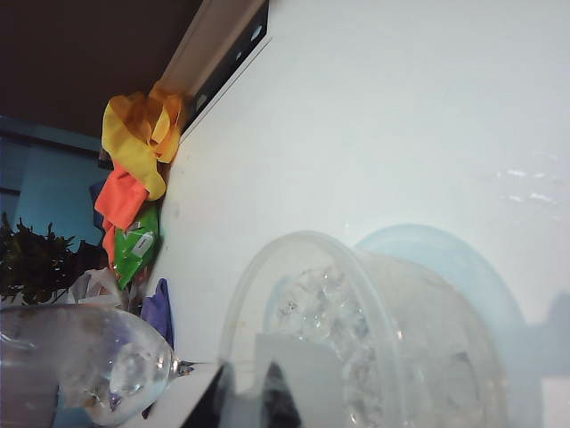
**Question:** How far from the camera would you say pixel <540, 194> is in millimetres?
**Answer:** 178 mm.

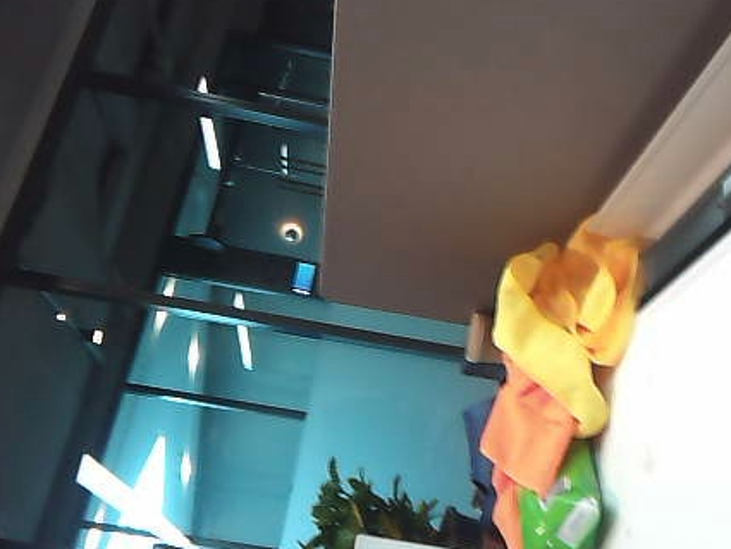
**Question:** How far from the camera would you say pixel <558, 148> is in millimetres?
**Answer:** 761 mm.

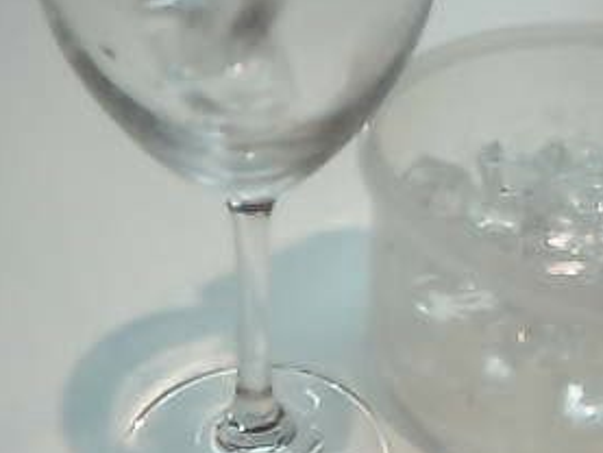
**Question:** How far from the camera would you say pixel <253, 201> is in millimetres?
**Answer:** 214 mm.

